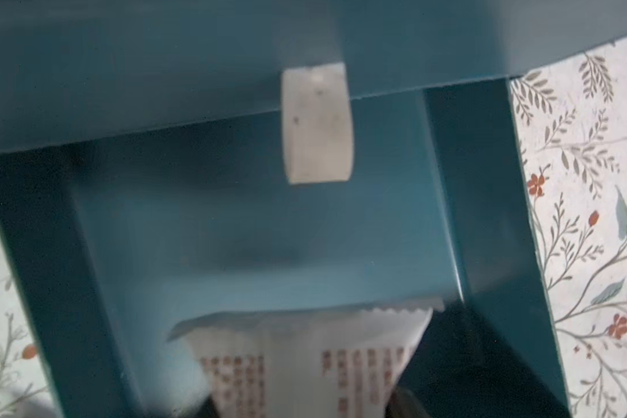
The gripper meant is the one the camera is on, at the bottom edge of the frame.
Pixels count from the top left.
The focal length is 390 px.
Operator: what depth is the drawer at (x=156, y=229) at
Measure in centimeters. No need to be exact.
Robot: Around 18 centimetres.
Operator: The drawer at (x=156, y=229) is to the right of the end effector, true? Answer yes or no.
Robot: no
